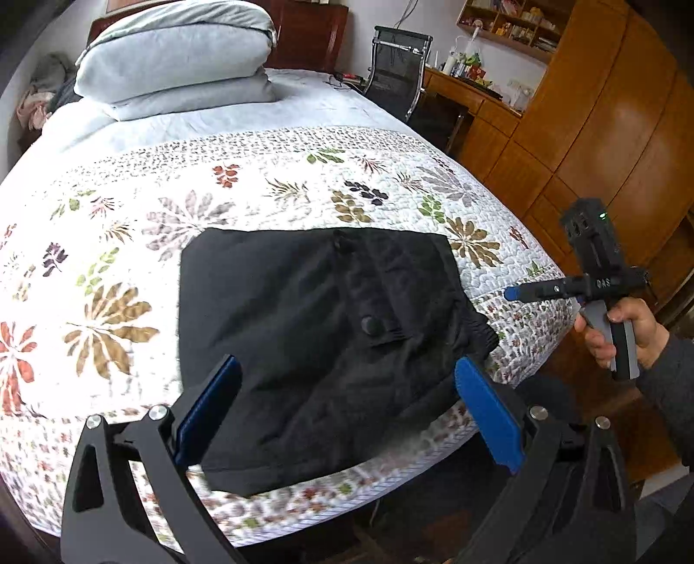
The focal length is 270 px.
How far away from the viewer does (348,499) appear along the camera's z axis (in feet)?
0.61

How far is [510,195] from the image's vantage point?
143.5 cm

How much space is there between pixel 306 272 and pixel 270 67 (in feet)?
5.80

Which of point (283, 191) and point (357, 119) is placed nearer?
point (283, 191)

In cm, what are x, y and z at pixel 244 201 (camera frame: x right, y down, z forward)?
(-17.1, -14.0, 40.3)

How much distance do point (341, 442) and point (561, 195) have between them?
171.8 centimetres

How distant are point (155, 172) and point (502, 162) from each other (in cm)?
182.5

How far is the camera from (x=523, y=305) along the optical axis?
1.253ft

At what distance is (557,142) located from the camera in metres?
1.03

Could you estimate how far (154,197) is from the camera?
1.211ft

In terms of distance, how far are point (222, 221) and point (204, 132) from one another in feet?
1.35

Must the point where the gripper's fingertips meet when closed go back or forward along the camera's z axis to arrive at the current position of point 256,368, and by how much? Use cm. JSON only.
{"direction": "forward", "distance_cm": 7.5}

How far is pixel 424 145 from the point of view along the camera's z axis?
769 millimetres

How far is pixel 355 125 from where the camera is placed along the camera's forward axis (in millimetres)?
745

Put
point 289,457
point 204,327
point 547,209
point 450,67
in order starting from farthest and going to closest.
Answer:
point 450,67 → point 547,209 → point 204,327 → point 289,457

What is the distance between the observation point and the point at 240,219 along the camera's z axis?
0.37m

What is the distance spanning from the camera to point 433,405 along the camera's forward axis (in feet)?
0.71

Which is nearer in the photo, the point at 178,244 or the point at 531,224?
the point at 178,244

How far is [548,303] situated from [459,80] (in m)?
1.93

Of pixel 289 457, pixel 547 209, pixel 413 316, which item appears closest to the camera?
pixel 289 457

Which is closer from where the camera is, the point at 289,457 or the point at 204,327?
the point at 289,457

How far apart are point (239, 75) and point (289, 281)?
84.6 centimetres

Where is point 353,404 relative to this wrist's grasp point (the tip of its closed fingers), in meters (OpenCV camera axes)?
(0.004, 0.062, 0.072)

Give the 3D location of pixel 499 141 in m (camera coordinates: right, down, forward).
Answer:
(1.005, -0.956, 1.371)

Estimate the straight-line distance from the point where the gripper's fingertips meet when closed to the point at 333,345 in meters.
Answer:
0.11

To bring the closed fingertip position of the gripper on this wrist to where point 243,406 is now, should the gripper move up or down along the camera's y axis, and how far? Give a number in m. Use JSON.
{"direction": "down", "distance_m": 0.059}

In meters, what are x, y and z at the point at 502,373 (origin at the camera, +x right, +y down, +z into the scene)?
(0.205, 0.116, 0.298)
